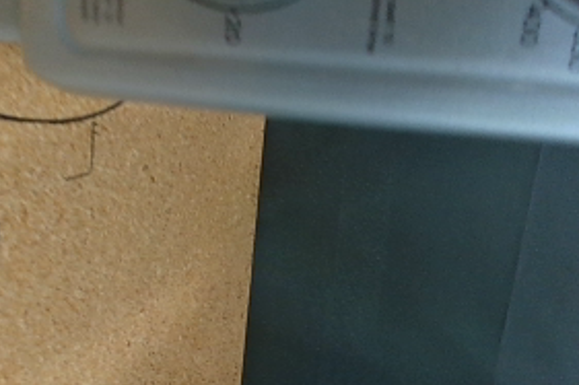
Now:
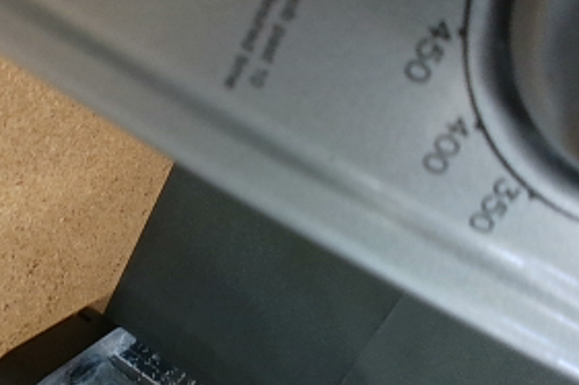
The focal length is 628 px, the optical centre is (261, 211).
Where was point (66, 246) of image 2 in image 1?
[190, 363]
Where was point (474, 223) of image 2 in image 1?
[572, 66]
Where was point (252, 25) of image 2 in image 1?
[372, 5]
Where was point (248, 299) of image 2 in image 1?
[366, 360]
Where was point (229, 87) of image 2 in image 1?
[371, 51]
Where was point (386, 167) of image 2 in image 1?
[497, 56]
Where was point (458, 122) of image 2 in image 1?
[532, 5]
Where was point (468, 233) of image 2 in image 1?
[571, 76]
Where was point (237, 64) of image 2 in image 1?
[371, 36]
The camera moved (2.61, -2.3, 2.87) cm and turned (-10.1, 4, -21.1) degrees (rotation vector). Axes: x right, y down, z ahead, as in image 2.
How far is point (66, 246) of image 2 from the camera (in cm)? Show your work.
In image 1: (190, 363)
Lens distortion: small
Without the rotation = (190, 363) rotated by (10.1, -4, 21.1) degrees = (118, 210)
Parallax in x = 118 − 66 = 52 px
Pixels from centre = 118 − 261 = -143 px
Depth = (focal length × move right − pixels from centre × move ahead) / parallax = (628 × 2.61 − (-143) × 2.87) / 52 = (1639.08 − (-410.41)) / 52 = 2049.49 / 52 = 39.4 cm
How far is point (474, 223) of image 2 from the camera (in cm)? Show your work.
In image 1: (572, 66)
Lens distortion: small
Without the rotation = (572, 66) rotated by (10.1, -4, 21.1) degrees = (582, 71)
Parallax in y = 71 − 223 = -152 px
Pixels from centre = 71 − 211 = -140 px
Depth = (focal length × move down − pixels from centre × move ahead) / parallax = (628 × (-2.3) − (-140) × 2.87) / (-152) = (-1444.4 − (-401.8)) / (-152) = -1042.6 / (-152) = 6.9 cm
